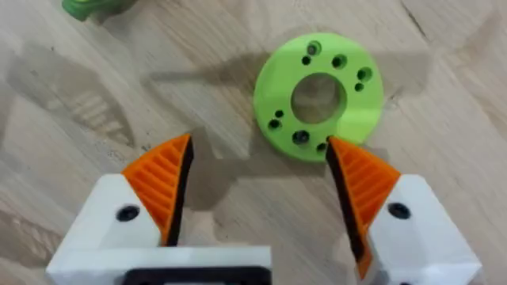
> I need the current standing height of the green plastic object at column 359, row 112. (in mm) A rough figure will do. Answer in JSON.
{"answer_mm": 21}
